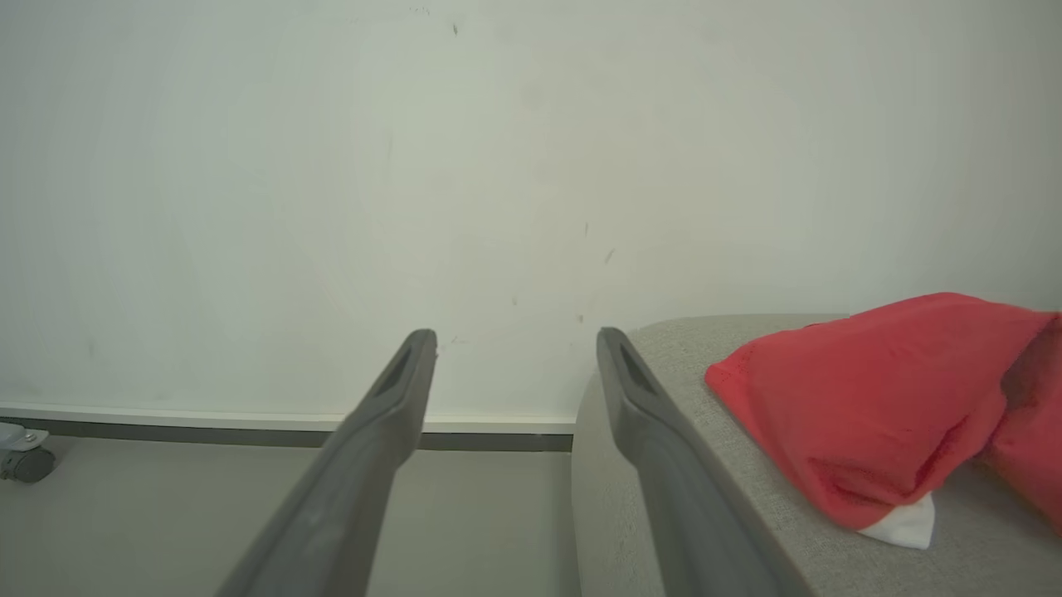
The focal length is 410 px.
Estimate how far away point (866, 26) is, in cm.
38.6
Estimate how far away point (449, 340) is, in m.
0.566
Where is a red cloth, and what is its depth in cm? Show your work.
Position in the image: (864, 396)
Opposite edges: (777, 465), (976, 298)
Apparent size = sqrt((976 - 777)^2 + (465 - 298)^2) = 260 px
Actual size ≈ 12.5 cm
Distance from the camera = focal length * actual size / apparent size = 410 * 12.5 / 260 = 19.7 cm
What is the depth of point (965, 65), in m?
0.396
